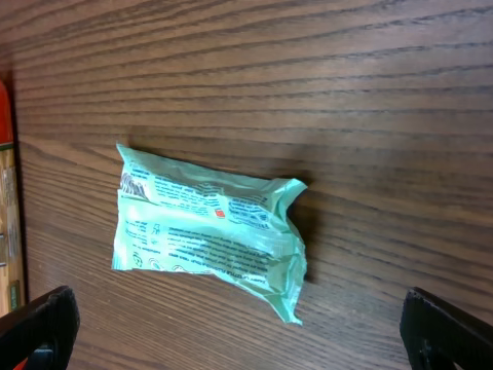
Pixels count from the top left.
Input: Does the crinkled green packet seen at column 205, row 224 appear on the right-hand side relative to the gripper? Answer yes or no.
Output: No
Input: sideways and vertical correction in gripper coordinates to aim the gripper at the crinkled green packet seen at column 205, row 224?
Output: Left by 0.7 inches / down by 1.0 inches
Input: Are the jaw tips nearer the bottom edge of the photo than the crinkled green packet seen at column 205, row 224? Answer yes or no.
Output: Yes
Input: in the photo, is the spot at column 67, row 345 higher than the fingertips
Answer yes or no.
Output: No
